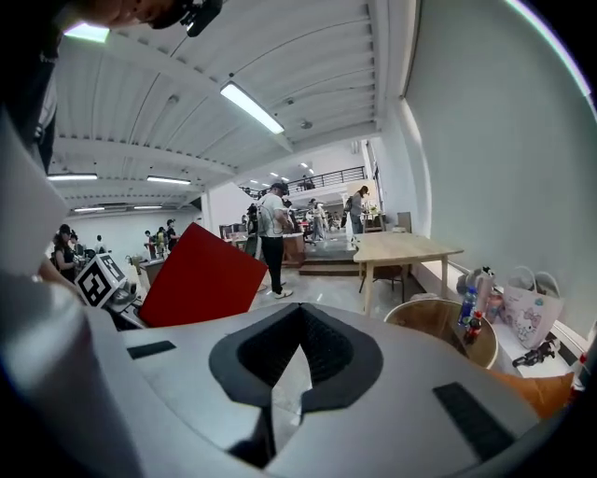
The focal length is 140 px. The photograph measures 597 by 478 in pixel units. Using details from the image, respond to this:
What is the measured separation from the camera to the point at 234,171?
3.750 m

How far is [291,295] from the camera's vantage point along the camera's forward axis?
201.6 centimetres

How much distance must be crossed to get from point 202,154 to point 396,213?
434.3 cm

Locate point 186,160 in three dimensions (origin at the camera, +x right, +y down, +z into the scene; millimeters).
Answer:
(-2587, -1676, 2491)

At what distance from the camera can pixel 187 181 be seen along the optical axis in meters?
3.429

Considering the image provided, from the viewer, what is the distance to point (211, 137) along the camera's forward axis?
7.232ft

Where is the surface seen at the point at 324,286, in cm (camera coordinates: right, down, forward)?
(38.7, 83.8, 217.3)

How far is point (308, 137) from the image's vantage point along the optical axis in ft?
9.179

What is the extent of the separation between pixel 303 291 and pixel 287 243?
1.355m

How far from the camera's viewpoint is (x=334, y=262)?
109.49 inches

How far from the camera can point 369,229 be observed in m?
3.092

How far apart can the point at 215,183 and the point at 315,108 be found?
3818mm

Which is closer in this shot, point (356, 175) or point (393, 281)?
point (393, 281)

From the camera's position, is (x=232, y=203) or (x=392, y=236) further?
(x=232, y=203)

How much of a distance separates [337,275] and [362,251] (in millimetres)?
1510

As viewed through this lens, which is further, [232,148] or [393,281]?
[232,148]

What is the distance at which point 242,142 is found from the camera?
264.9 centimetres

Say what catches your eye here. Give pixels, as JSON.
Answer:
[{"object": "book", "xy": [201, 275]}]
